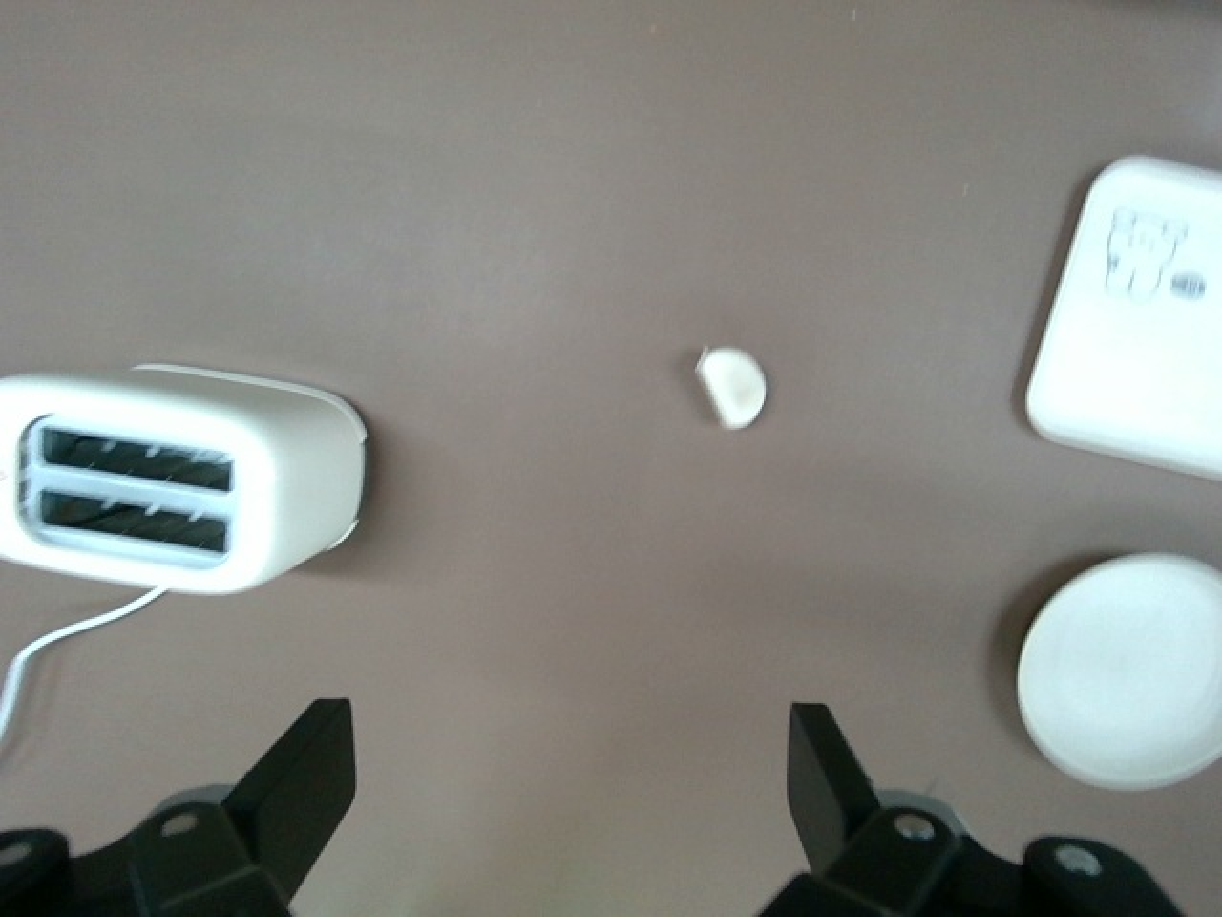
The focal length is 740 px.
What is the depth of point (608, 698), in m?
0.65
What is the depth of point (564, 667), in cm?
65.0
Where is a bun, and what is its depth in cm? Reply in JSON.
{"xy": [732, 386], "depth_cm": 59.8}
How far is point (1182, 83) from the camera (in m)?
0.57
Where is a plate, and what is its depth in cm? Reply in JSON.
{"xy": [1129, 671], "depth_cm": 63.2}
